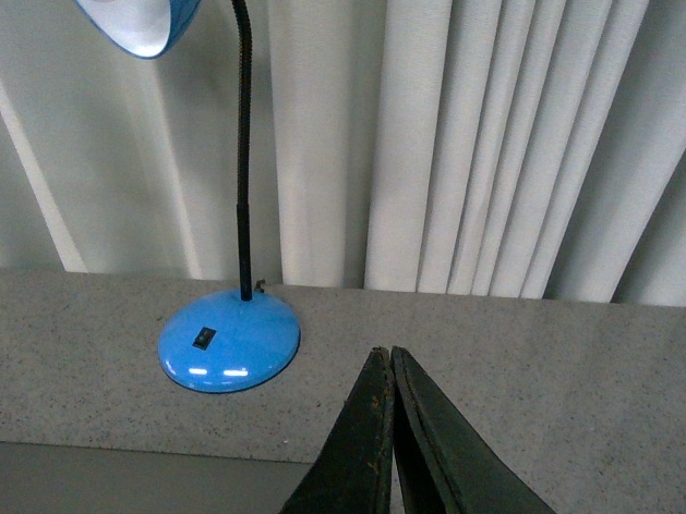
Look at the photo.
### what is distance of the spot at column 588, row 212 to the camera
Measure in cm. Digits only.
49.0

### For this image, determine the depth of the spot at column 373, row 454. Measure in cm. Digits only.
6.6

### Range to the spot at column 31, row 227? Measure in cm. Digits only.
54.6

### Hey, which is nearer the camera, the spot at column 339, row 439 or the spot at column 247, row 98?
spot at column 339, row 439

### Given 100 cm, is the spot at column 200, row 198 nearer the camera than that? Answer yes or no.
yes

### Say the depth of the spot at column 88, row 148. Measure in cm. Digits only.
47.8

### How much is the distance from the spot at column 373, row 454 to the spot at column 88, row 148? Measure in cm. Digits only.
52.3

